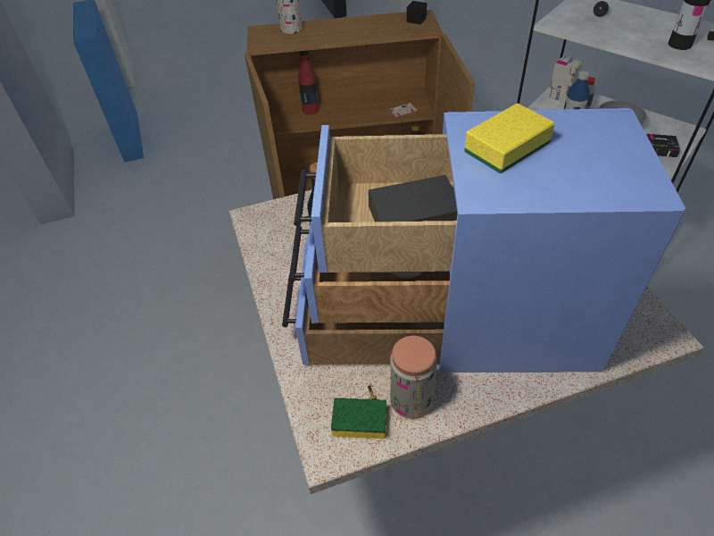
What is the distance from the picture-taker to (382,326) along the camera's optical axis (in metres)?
1.093

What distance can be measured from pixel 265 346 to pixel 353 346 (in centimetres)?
115.4

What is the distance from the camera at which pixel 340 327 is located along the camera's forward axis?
43.13 inches

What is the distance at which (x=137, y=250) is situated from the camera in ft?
8.065

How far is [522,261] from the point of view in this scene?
0.810m

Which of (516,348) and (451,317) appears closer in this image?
(451,317)

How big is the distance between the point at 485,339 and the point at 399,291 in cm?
18.0

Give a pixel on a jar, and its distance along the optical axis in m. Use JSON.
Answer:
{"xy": [412, 376], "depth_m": 0.875}

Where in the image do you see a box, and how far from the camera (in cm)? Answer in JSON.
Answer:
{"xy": [414, 201], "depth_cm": 89.4}

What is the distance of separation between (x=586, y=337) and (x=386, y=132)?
1.456 m

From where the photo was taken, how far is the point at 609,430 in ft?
5.977

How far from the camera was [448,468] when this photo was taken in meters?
1.761

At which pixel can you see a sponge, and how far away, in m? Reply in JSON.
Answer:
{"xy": [359, 418], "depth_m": 0.947}

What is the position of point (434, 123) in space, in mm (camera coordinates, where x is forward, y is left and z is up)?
(2011, -271, 507)

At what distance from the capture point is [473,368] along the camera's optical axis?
101.9 cm

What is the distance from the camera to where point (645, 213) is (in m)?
0.738

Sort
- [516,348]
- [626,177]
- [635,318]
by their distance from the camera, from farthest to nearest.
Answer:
[635,318], [516,348], [626,177]

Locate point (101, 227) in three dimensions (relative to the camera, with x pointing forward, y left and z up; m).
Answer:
(2.568, 1.148, 0.182)

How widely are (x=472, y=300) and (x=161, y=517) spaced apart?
1.314 metres

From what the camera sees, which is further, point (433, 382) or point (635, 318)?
point (635, 318)
